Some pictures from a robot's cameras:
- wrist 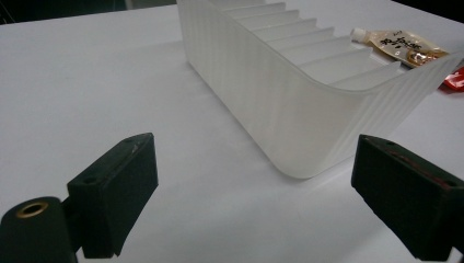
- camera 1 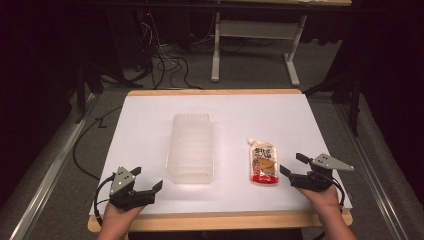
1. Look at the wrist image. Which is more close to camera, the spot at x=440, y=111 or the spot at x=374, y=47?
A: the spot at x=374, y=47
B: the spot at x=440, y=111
B
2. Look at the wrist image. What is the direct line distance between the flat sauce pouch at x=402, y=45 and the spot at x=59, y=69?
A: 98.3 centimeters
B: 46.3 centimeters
B
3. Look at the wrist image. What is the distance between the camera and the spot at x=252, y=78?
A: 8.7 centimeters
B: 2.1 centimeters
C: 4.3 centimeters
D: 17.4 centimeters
D
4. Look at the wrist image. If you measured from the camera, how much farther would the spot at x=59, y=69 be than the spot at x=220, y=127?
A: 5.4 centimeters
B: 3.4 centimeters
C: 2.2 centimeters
A
